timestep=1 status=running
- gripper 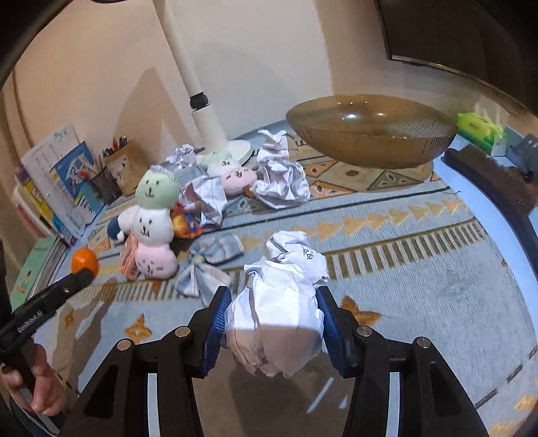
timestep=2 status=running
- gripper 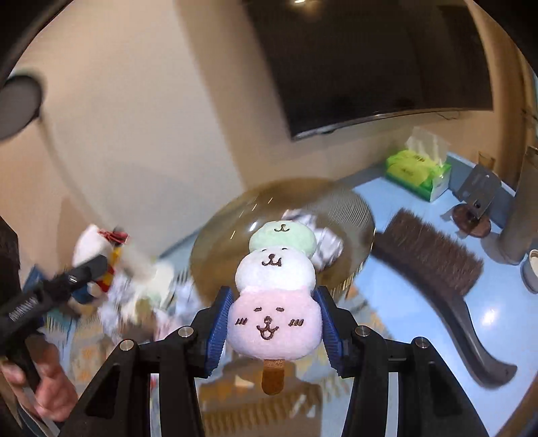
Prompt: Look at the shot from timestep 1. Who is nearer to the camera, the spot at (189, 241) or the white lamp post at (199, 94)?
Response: the spot at (189, 241)

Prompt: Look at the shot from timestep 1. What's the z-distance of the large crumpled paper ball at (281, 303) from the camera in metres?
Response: 0.092 m

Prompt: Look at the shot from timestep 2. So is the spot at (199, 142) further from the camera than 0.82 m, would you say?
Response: no

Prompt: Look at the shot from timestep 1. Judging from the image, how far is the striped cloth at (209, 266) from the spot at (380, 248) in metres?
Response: 0.154 m

